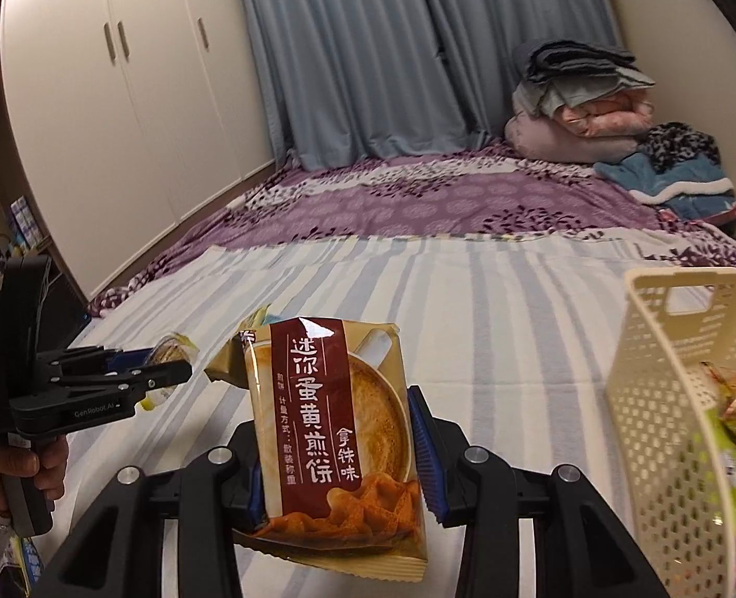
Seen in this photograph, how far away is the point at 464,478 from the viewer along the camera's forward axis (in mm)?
69

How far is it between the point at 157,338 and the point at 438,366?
42.1cm

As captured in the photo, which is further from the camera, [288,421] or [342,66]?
[342,66]

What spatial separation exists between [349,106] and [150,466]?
5.078 feet

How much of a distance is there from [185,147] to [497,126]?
1.358 metres

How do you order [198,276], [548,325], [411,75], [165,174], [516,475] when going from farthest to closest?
[411,75], [165,174], [198,276], [548,325], [516,475]

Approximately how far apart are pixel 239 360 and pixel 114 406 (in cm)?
11.5

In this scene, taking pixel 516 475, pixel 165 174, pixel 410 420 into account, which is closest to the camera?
pixel 516 475

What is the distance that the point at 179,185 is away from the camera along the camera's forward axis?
3.120 ft

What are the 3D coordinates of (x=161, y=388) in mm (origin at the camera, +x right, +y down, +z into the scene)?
(-146, 63, 186)

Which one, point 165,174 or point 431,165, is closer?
point 165,174

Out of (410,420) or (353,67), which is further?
(353,67)

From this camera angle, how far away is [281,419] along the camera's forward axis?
0.081 metres

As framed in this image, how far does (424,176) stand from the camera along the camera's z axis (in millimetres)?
1087

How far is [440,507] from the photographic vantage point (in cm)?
6.3

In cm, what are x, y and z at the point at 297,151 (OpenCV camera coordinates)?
(-34.8, -75.0, 147.1)

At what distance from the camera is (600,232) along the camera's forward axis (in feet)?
1.969

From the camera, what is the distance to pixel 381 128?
54.25 inches

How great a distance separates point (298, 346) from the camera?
95 millimetres

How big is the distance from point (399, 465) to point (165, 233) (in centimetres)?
111.7

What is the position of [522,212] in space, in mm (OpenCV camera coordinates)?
(400, -225, 738)

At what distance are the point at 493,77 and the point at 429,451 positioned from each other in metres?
1.608

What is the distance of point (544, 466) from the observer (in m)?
0.179
